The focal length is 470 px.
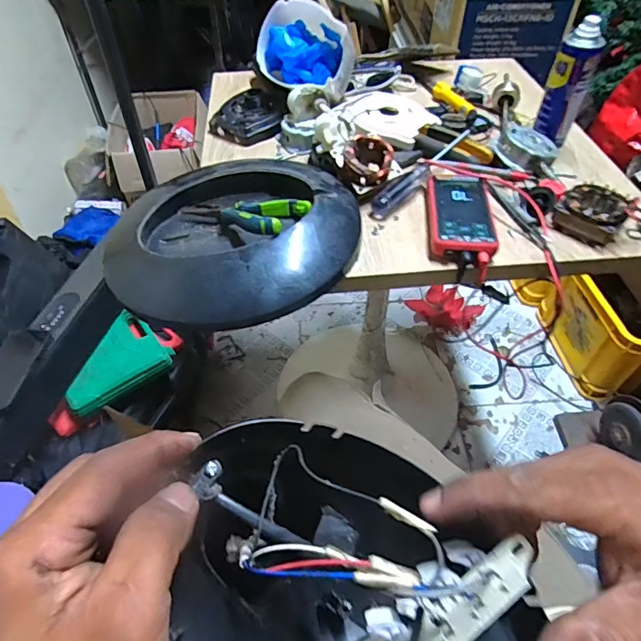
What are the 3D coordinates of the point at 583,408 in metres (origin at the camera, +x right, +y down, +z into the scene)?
(0.711, 0.237, 1.256)

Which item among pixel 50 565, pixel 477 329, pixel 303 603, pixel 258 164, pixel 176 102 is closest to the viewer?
pixel 50 565

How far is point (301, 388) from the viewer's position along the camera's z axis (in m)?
0.666

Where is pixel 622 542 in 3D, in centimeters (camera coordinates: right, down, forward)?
(13.8, 10.1, 21.2)

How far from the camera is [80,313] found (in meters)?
0.944

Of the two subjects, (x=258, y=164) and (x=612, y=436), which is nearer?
(x=258, y=164)

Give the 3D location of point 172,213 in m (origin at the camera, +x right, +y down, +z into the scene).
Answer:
(-0.188, -0.136, 0.590)

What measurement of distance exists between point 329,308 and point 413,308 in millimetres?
265

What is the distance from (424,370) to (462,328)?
0.190 metres

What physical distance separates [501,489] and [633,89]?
1.350 m

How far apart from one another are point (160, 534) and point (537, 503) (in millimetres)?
163

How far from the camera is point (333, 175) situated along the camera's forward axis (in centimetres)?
61.8

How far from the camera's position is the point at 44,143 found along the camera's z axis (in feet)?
5.187

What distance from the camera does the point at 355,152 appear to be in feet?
1.970

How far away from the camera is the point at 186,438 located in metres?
0.226

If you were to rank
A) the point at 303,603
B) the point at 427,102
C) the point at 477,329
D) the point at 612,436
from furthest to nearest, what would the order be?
the point at 477,329, the point at 612,436, the point at 427,102, the point at 303,603

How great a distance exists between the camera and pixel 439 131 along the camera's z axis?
70.1 centimetres

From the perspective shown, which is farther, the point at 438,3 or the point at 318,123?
the point at 438,3

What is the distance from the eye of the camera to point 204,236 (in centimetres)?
57.1

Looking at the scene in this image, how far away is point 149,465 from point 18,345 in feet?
2.806

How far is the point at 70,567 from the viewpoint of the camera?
18.1 cm

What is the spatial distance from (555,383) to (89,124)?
1929 mm

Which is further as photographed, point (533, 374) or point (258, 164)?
point (533, 374)
